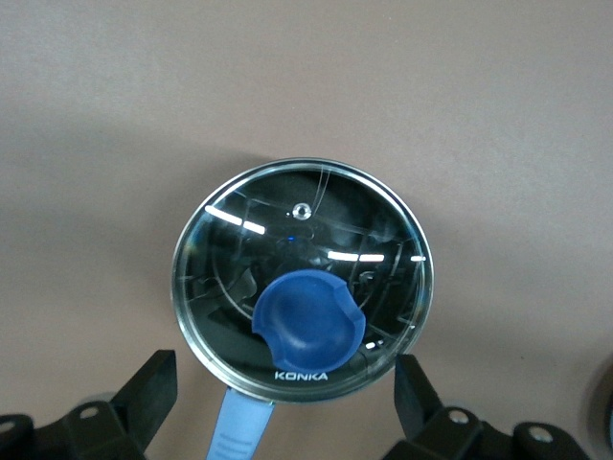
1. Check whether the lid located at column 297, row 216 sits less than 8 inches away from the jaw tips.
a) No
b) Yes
b
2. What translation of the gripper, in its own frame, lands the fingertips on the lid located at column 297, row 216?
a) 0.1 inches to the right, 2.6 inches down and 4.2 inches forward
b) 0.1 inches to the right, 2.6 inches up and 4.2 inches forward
b
